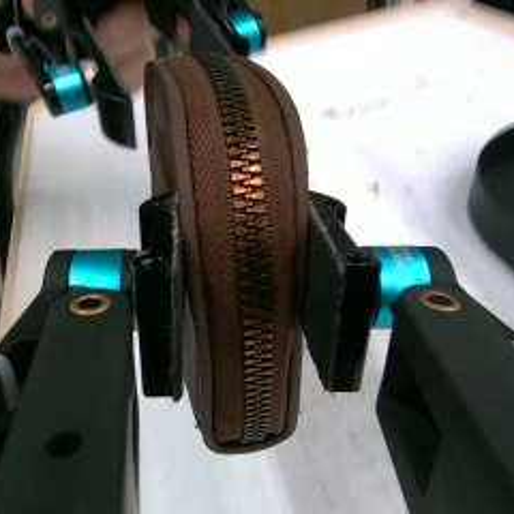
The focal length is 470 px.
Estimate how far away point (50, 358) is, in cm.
6.1
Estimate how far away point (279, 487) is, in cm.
19.2
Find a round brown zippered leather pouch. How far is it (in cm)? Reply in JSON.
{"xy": [225, 127], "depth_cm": 9.1}
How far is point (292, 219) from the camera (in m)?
0.095
